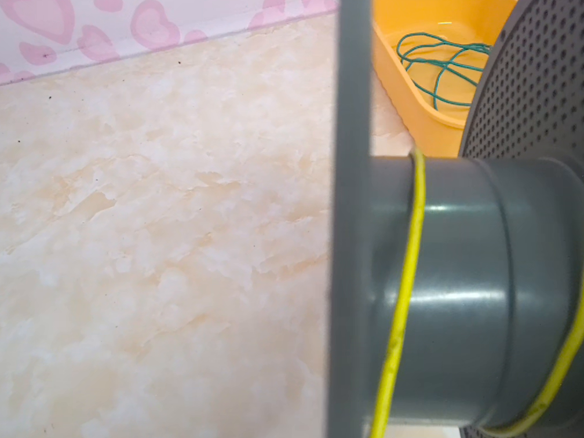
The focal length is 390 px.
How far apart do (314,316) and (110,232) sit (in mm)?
212

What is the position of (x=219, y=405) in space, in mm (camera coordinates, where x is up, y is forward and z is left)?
(-130, 287, 52)

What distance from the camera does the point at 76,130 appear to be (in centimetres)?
47.8

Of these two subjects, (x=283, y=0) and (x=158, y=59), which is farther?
(x=283, y=0)

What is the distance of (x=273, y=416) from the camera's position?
27.6cm

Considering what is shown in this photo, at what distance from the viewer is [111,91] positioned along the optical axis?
20.10 inches

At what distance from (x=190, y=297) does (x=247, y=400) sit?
0.324 feet

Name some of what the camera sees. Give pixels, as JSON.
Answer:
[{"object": "yellow cable", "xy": [408, 271]}, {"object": "dark green cable", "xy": [441, 58]}]

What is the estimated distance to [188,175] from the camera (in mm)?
420

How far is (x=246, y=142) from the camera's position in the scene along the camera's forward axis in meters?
0.436

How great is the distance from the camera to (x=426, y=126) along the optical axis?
35.6 cm

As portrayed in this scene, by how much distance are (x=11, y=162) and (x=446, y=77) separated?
487mm

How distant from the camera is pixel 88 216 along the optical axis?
0.405 meters

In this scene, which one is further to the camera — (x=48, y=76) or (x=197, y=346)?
(x=48, y=76)

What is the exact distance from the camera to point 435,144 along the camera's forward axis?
1.189ft

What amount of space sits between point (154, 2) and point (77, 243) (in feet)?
1.049

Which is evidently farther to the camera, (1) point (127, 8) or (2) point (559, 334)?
(1) point (127, 8)

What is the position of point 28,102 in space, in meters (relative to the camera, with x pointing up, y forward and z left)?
(0.125, 0.515, 0.307)
